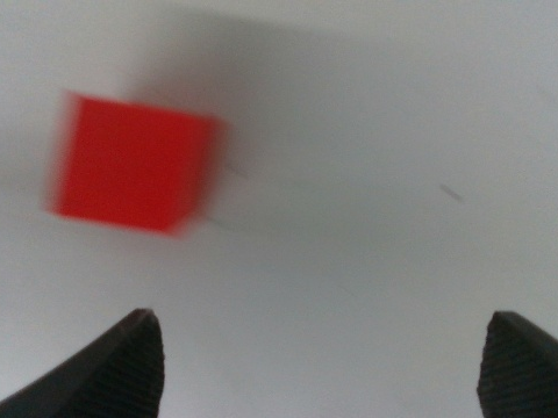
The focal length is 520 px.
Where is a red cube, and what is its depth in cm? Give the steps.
Position in the image: (135, 170)
Endpoints: (125, 225), (146, 106)
Size in the image = √((146 - 125)² + (225 - 106)²) = 121 px
Physical size ≈ 4.4 cm
Distance from the camera = focal length × physical size / size in the image = 520 × 4.4 / 121 = 18.9 cm
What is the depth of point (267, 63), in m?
0.238
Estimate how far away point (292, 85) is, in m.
0.239
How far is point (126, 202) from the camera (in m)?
0.194
